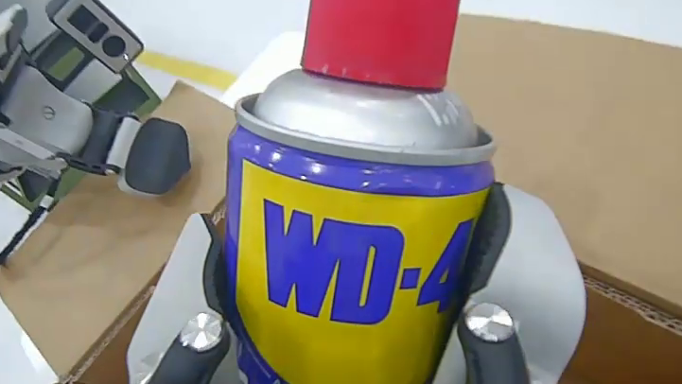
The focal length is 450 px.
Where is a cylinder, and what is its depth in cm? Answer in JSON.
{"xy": [361, 172], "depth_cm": 8.6}
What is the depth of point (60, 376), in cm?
29.6
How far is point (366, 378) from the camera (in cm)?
10.1
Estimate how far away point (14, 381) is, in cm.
138.5
